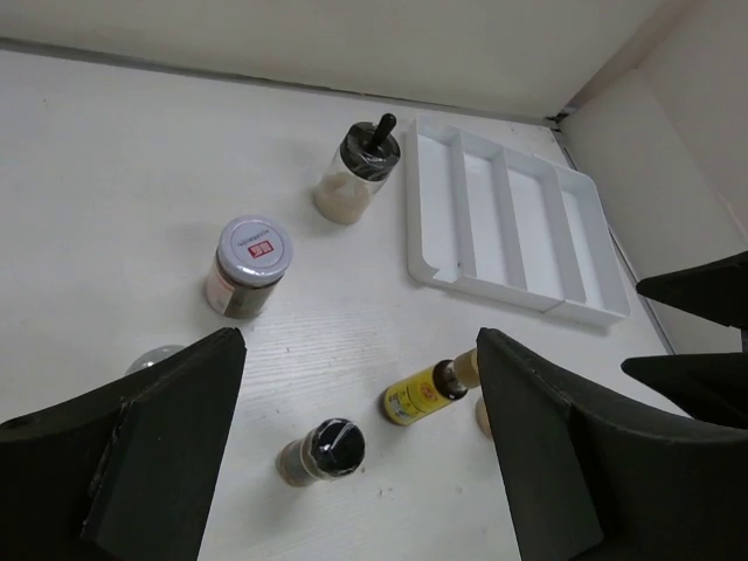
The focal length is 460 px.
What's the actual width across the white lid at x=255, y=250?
6.1 centimeters

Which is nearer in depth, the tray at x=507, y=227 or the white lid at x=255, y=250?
the white lid

